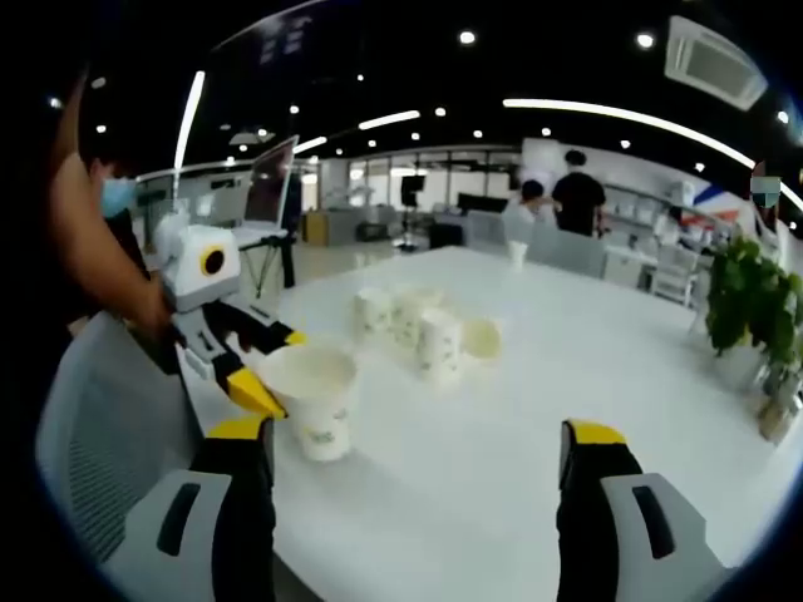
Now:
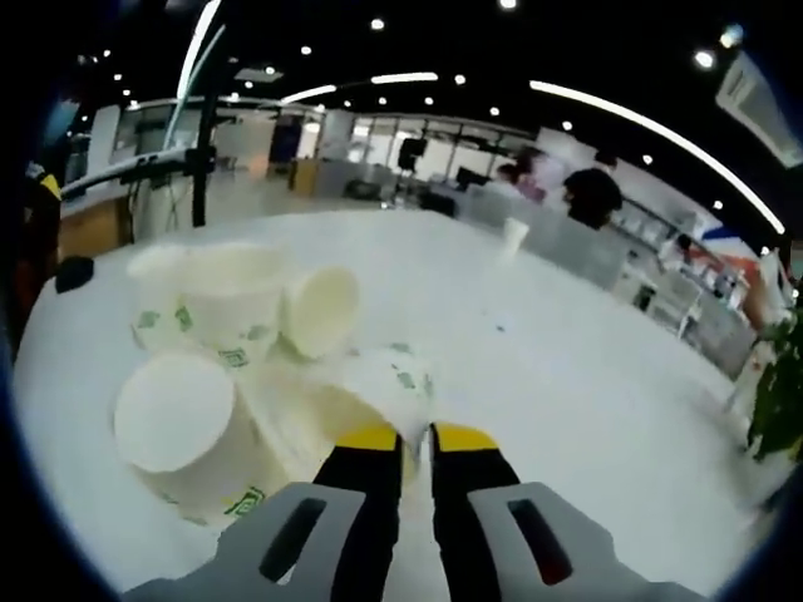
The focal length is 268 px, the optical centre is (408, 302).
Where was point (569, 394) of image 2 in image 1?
[572, 339]
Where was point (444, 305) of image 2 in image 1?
[494, 309]
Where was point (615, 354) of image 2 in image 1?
[604, 319]
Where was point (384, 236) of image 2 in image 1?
[437, 275]
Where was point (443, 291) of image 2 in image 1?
[490, 302]
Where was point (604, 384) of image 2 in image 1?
[595, 334]
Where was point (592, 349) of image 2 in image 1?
[586, 318]
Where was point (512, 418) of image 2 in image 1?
[544, 350]
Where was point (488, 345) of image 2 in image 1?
[524, 324]
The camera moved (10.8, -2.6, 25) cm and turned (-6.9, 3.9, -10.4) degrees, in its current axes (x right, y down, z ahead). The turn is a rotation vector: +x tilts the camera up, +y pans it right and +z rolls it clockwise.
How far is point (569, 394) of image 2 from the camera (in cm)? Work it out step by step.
In image 1: (572, 339)
Lens distortion: too large to triangulate
Depth ≈ 23.8 cm
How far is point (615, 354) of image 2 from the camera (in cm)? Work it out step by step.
In image 1: (604, 319)
Lens distortion: too large to triangulate
Depth ≈ 34.6 cm
